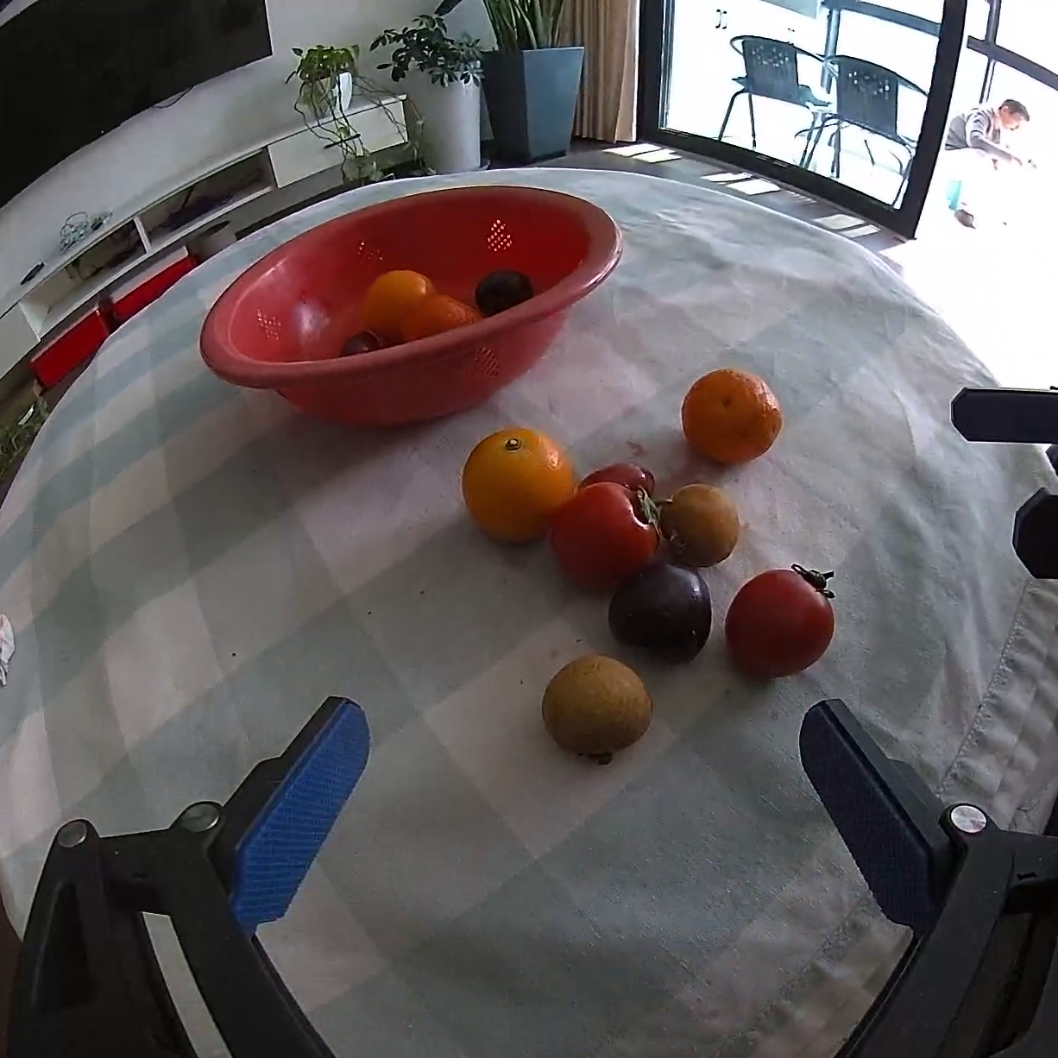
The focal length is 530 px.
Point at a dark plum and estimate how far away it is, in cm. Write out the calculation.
Position in the image: (658, 611)
Edges: (616, 591), (710, 628)
Apparent size = √((710 − 616)² + (628 − 591)²) = 101 px
Real size ≈ 2.9 cm
Distance from the camera = focal length × real size / apparent size = 530 × 2.9 / 101 = 15.2 cm
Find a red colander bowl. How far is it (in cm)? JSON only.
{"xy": [428, 381], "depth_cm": 17.9}
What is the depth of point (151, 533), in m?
0.18
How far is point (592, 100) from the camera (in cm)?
185.5
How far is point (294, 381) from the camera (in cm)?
15.0
